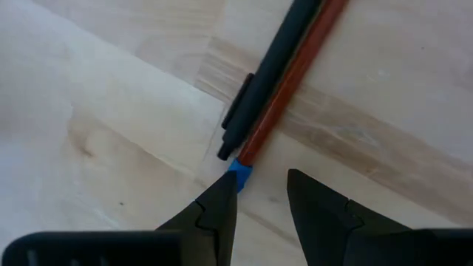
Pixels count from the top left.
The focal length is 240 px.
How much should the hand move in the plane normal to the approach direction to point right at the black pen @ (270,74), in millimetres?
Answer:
3 millimetres to the right, 45 millimetres up.
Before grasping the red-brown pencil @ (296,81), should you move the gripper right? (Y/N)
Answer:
Y.
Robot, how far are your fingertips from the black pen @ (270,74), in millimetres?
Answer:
Roughly 46 millimetres.
